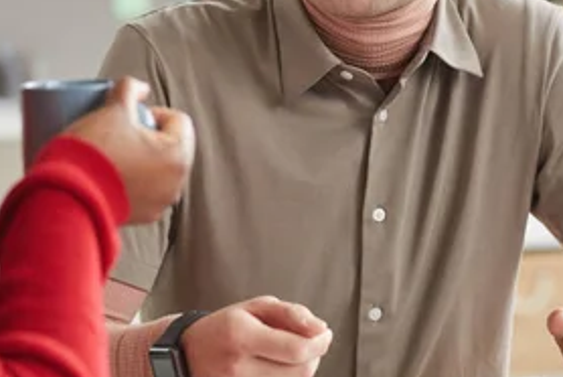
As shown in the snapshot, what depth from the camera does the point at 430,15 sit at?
195 cm

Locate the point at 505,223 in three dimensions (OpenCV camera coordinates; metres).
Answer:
(0.26, 0.04, 1.95)

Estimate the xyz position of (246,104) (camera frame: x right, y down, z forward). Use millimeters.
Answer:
(-41, -98, 1920)

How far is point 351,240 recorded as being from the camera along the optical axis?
6.25 ft

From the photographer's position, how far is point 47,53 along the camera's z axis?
16.0 ft

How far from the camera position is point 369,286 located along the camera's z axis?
6.21 ft

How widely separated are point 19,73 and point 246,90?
2.96 metres

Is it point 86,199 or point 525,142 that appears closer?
point 86,199

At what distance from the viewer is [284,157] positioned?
1908 mm

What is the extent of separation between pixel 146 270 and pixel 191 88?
23 cm

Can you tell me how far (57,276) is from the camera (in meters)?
1.04

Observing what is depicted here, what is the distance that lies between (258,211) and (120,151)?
31.6 inches

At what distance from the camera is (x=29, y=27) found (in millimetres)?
4871

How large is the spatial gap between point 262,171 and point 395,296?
208 mm

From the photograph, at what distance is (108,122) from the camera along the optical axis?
1.12 m

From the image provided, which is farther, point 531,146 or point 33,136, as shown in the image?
point 531,146

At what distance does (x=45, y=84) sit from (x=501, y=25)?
978 mm

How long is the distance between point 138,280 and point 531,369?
78.3 inches

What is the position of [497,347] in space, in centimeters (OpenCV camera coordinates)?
(25, 19, 197)

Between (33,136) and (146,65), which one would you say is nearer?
(33,136)

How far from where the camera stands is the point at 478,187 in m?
1.93
